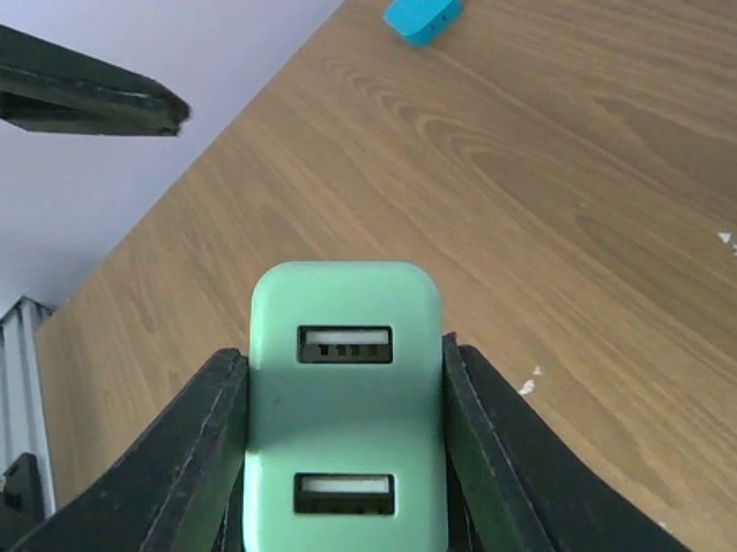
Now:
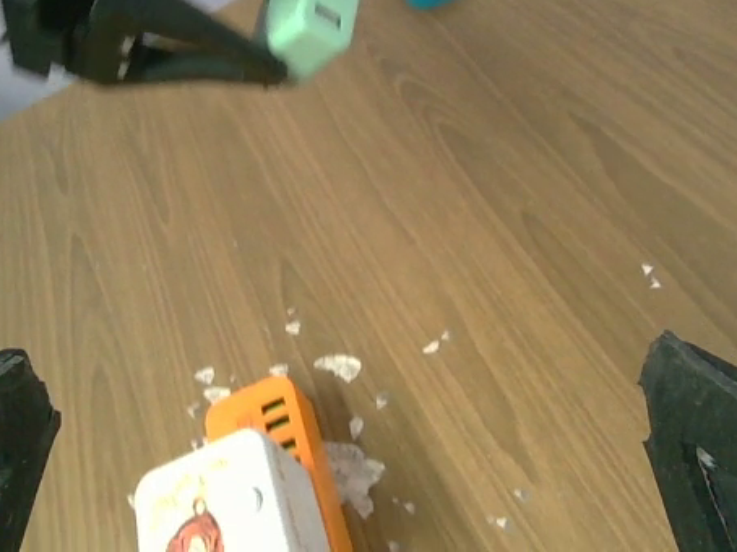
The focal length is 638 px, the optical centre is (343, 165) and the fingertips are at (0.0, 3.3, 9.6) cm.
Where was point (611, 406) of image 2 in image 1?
[733, 399]
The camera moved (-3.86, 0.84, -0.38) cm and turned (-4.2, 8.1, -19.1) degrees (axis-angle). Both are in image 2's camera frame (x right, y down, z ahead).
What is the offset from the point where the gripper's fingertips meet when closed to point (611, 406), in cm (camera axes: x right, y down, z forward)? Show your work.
Same point in image 1: (733, 399)
Lens distortion: small
With the camera's turn undone = (733, 399) rotated by (4.2, -8.1, 19.1) degrees = (532, 425)
Shift in x = 532 - 611 = -79 px
Pixels from centre = 532 - 343 = 189 px
Depth = (focal length * move right - pixels from centre * move ahead) / shift = (638 * (-3.86) - 189 * (-0.38)) / (-79) = (-2462.68 - (-71.82)) / (-79) = -2390.86 / (-79) = 30.3 cm
Right of the camera: about 12.9 cm
Down from the camera: about 11.6 cm
Offset = (right, down, depth) - fingertips = (12.9, 11.6, 30.3) - (0.0, 3.3, 9.6) = (12.9, 8.3, 20.7) cm
If I closed now, would that point be between the fingertips? no
